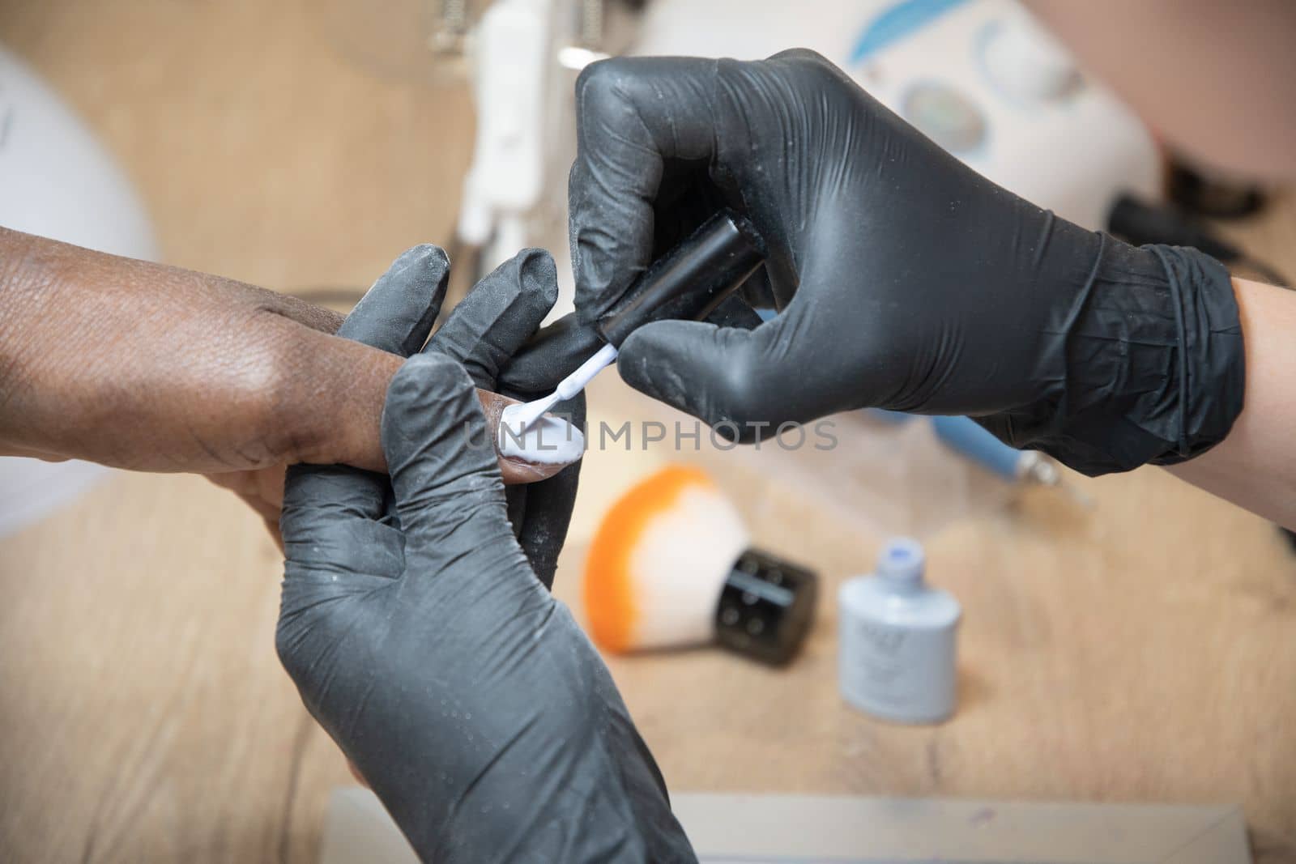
Question: how far between the nail polish brush seen at column 661, row 300 and the orange and white object seen at column 690, row 574
[a] 42.3 cm
[b] 15.0 cm
[c] 25.2 cm
[d] 8.9 cm
Answer: [b]

Question: What does the nail polish brush measure lengthwise?
[a] 8.2 cm
[b] 16.9 cm
Answer: [a]

Question: Check whether the orange and white object measures more than 3 cm from side to side.
[a] No
[b] Yes
Answer: [b]

Question: How wide must the gripper open to fit around the nail polish brush? Answer in centimeters.
Answer: 1.7 cm

Question: Between the orange and white object and the black nitrile glove seen at column 885, row 274, which is nearer the lens?
[a] the black nitrile glove
[b] the orange and white object
Answer: [a]

